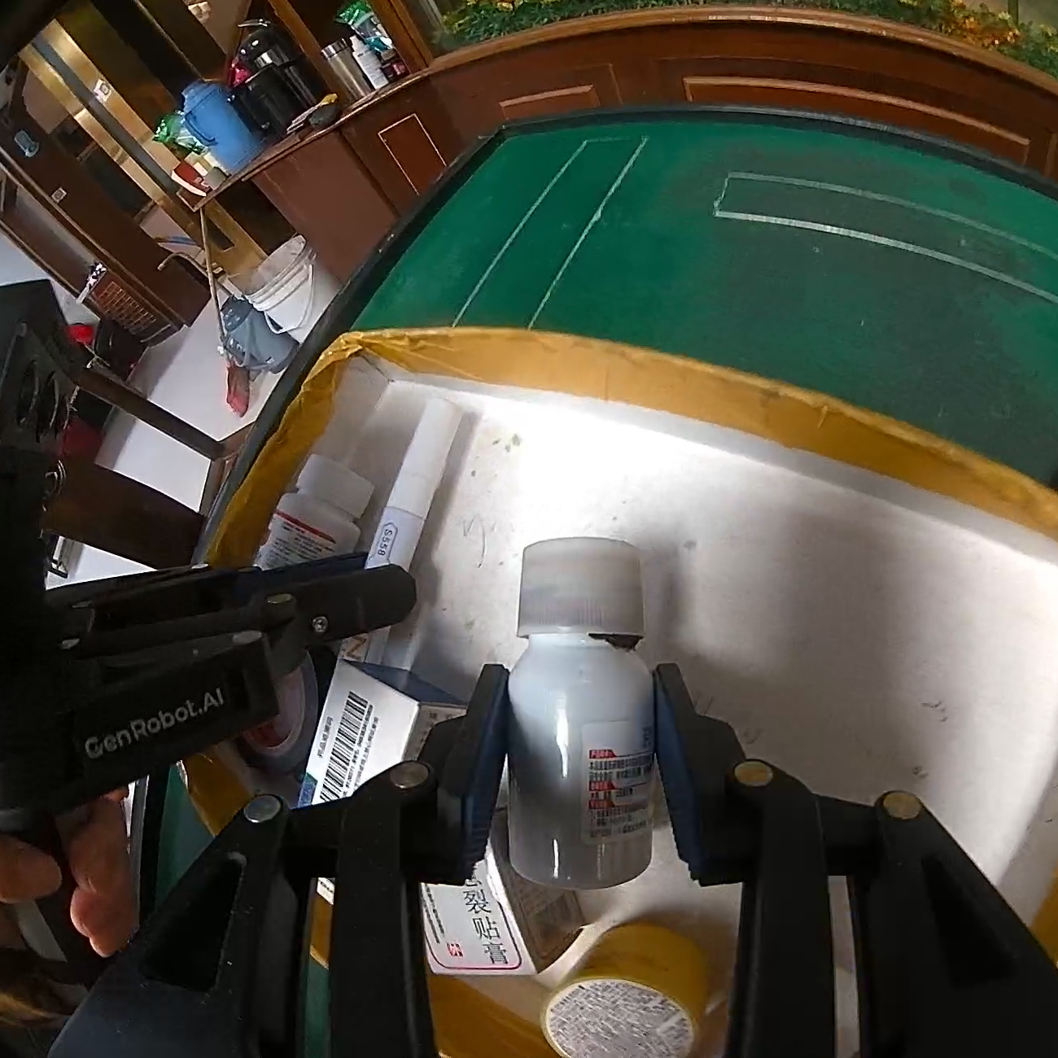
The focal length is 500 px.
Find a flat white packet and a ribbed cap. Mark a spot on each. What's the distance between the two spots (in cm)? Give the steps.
Flat white packet: at (478, 937), depth ≈ 9.3 cm
Ribbed cap: at (581, 590), depth ≈ 10.5 cm
Difference across the image ≈ 9.0 cm
Depth difference = 10.5 − 9.3 = 1.2 cm
Straight-line distance = √(difference across the image² + depth difference²) = √(9.0² + 1.2²) = 9.1 cm
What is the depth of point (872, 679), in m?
0.111
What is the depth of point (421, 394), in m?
0.192
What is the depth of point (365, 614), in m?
0.139
